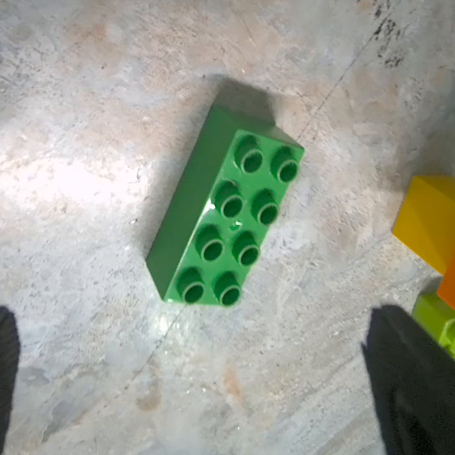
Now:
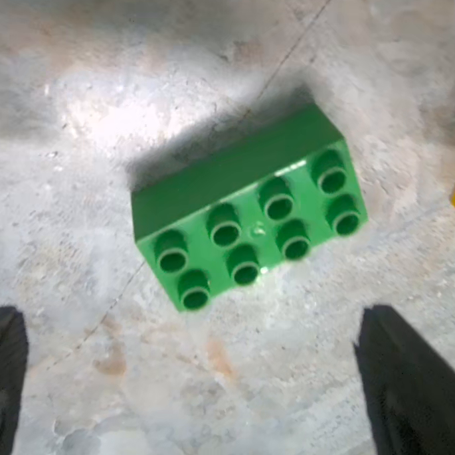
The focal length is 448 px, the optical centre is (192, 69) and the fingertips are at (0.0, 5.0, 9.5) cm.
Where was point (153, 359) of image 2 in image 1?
[182, 389]
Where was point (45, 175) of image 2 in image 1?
[125, 239]
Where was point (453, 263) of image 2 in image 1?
[392, 279]
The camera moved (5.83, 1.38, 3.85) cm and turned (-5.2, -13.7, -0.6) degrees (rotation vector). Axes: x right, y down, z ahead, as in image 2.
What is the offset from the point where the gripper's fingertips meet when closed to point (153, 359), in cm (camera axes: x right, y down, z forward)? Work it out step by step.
Match in image 1: (182, 389)
Lens distortion: small
Without the rotation = (182, 389) rotated by (5.2, 13.7, 0.6) degrees = (285, 338)
Parallax in x = 285 − 153 = 132 px
Pixels from centre = 285 − 192 = 93 px
Depth = (focal length × move right − pixels from centre × move ahead) ÷ parallax = (448 × 5.83 − 93 × 3.85) ÷ 132 = (2611.84 − 358.05) ÷ 132 = 2253.79 ÷ 132 = 17.1 cm
Right of the camera ≈ -1.5 cm
Down from the camera ≈ 10.4 cm
Offset = (right, down, depth) − fingertips = (-1.5, 10.4, 17.1) − (0.0, 5.0, 9.5) = (-1.5, 5.4, 7.6) cm
Between the fingers? no
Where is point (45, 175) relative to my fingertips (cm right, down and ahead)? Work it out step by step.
Match in image 1: (125, 239)
Lens distortion: small
Without the rotation = (125, 239) rotated by (5.2, 13.7, 0.6) degrees = (232, 193)
Parallax in x = 232 − 45 = 187 px
Pixels from centre = 232 − 192 = 40 px
Depth = (focal length × move right − pixels from centre × move ahead) ÷ parallax = (448 × 5.83 − 40 × 3.85) ÷ 187 = (2611.84 − 154) ÷ 187 = 2457.84 ÷ 187 = 13.1 cm
Right of the camera ≈ -4.3 cm
Down from the camera ≈ 2.9 cm
Offset = (right, down, depth) − fingertips = (-4.3, 2.9, 13.1) − (0.0, 5.0, 9.5) = (-4.3, -2.1, 3.6) cm
Between the fingers? no
